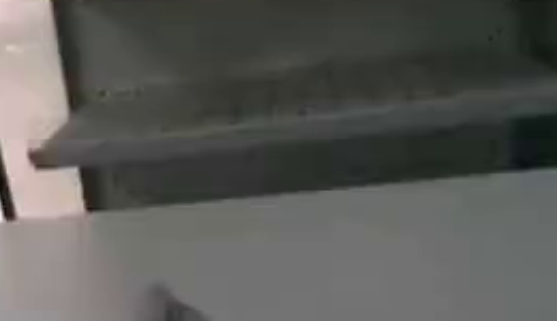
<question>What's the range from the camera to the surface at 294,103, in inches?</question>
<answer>50.4</answer>
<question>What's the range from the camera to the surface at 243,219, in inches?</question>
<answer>24.1</answer>
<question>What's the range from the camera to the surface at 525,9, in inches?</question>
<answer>59.0</answer>
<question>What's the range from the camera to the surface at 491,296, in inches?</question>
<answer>17.6</answer>
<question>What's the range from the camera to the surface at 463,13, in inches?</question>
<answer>59.8</answer>
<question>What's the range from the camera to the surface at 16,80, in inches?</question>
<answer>70.2</answer>
